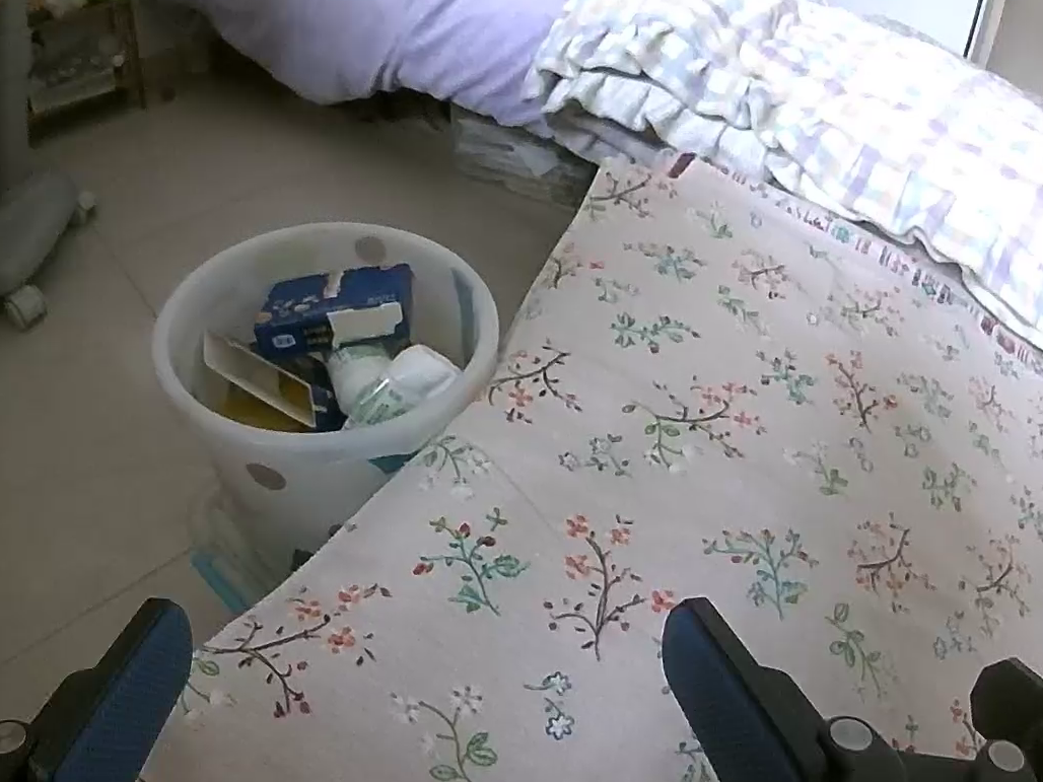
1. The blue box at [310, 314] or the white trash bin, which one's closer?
The white trash bin.
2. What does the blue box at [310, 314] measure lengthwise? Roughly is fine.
About 87 millimeters.
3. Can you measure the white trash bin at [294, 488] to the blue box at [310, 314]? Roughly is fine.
About 102 millimeters.
